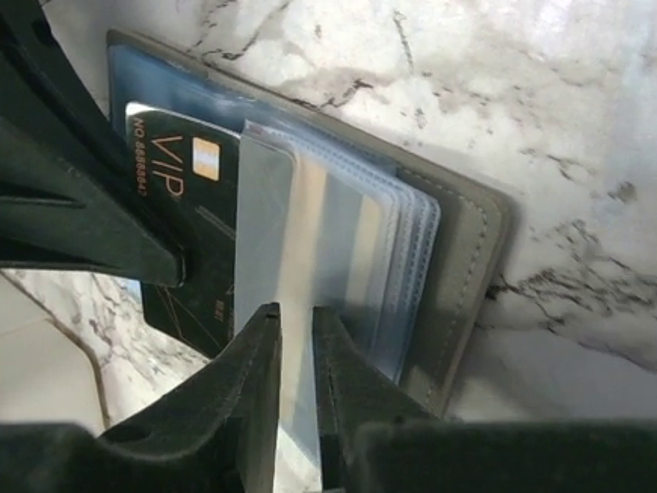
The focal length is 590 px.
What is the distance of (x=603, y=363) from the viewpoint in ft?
0.386

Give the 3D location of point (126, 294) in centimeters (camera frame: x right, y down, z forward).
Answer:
(-9.4, 2.2, 27.3)

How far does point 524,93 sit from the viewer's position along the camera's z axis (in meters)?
0.113

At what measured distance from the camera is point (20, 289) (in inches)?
15.53

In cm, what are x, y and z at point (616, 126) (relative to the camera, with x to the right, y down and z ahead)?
(5.0, -2.1, 10.3)

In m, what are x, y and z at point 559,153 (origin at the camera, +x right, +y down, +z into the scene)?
(0.044, -0.018, 0.112)

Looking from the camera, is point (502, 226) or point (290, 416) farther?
point (290, 416)

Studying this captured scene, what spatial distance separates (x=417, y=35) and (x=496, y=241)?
0.047m

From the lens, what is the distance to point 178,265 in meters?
0.179

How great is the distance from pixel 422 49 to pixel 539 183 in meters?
0.038

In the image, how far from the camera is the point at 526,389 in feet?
0.433

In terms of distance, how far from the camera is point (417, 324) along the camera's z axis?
0.145 meters

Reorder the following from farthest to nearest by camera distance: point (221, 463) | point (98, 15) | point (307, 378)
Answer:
point (98, 15) > point (307, 378) > point (221, 463)

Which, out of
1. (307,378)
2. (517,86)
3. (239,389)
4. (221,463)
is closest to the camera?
(221,463)

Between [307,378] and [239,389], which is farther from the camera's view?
[307,378]

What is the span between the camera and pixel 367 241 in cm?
13.6

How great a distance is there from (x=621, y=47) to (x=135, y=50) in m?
0.150

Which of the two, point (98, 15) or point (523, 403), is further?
point (98, 15)

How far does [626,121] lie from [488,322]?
0.173 ft

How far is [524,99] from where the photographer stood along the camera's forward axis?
113mm

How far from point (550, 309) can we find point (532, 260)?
0.035ft

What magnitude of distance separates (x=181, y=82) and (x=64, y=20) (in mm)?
101

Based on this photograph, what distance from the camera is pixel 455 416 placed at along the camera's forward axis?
15.0 centimetres
